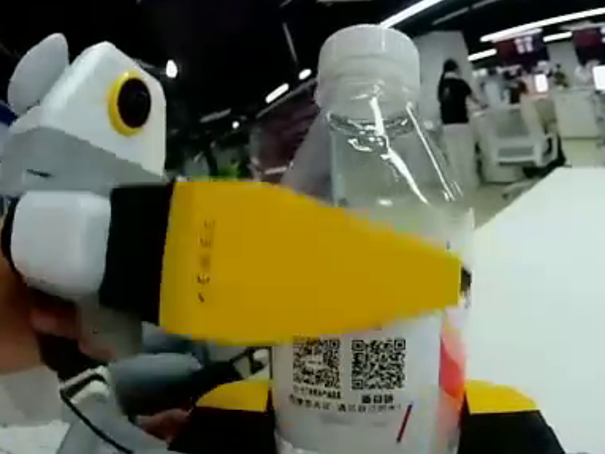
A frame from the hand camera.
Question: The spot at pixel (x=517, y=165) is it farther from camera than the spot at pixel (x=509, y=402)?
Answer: yes

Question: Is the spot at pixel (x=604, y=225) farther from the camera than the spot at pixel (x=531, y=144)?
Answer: no

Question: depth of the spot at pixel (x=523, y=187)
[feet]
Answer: 8.9

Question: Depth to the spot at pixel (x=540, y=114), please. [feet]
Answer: 7.6

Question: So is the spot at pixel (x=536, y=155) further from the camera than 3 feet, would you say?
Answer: yes

